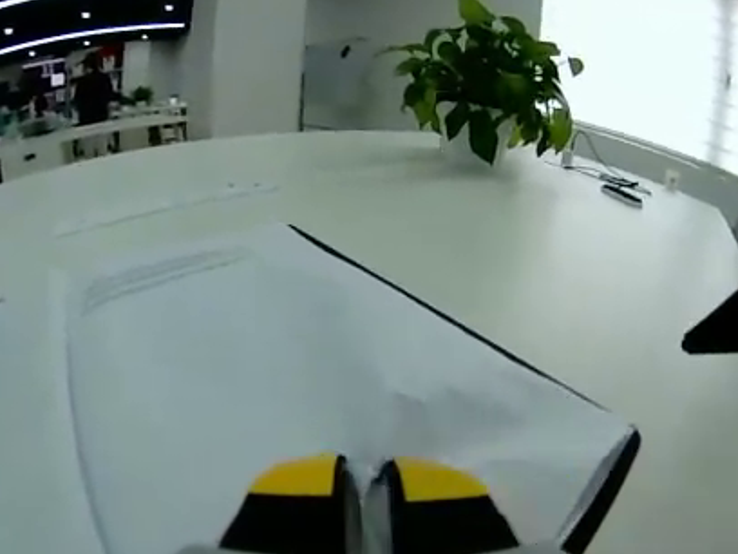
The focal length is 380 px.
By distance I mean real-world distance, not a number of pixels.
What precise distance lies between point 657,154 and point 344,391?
2.218m

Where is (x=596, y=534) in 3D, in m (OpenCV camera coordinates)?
(0.082, 0.092, 0.095)

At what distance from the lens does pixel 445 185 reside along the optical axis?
54.4cm

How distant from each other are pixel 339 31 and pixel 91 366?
143.27 inches

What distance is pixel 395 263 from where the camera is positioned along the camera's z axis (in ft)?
0.934

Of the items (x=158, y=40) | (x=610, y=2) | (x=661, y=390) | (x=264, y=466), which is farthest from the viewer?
(x=158, y=40)

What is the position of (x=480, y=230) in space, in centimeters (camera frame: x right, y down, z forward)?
(11.2, -4.7, 37.1)

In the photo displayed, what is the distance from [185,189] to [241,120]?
7.794ft

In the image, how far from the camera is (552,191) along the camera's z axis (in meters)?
0.624

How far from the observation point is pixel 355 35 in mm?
2850

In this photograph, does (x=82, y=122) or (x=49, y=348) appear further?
(x=82, y=122)

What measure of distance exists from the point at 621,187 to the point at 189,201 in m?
1.035

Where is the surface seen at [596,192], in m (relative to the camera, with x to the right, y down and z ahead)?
(0.483, -0.180, 0.695)

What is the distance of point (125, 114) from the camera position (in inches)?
140.26

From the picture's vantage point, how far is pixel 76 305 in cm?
17.9

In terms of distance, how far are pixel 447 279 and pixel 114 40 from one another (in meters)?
7.218

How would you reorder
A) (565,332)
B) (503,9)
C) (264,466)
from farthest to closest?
1. (503,9)
2. (565,332)
3. (264,466)

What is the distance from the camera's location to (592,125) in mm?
1812

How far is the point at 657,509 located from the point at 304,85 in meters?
3.812

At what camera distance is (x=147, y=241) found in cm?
29.4

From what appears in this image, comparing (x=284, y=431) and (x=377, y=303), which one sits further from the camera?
(x=377, y=303)

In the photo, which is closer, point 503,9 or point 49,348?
point 49,348

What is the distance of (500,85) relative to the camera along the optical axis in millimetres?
537
